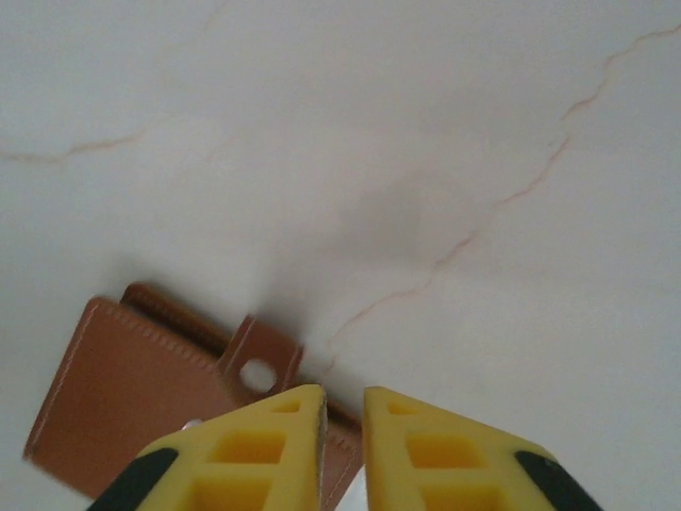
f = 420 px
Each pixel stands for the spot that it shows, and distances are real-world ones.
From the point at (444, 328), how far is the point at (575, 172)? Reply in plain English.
Roughly 6.8 centimeters.
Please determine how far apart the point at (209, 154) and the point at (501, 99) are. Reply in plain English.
I'd say 10.2 centimeters.
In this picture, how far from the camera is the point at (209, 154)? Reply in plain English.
Depth: 14.9 centimeters.
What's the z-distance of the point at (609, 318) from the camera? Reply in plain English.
About 14.1 centimeters.
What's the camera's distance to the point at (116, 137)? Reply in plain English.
About 15.2 centimeters from the camera.
